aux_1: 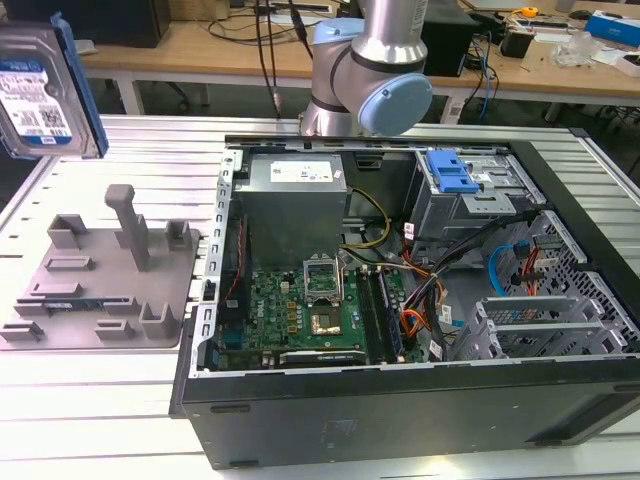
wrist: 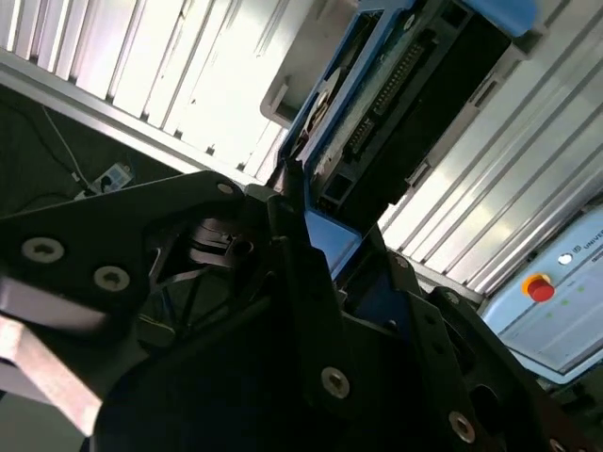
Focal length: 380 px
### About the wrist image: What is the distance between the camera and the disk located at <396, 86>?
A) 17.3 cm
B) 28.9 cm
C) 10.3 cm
C

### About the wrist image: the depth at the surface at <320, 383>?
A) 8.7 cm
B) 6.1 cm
B

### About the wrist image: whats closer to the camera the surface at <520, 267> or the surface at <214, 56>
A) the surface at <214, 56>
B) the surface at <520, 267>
A

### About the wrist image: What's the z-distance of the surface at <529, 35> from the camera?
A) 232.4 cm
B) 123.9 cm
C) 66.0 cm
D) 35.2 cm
D

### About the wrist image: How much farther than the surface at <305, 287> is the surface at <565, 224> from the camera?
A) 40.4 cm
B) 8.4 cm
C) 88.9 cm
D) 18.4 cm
A

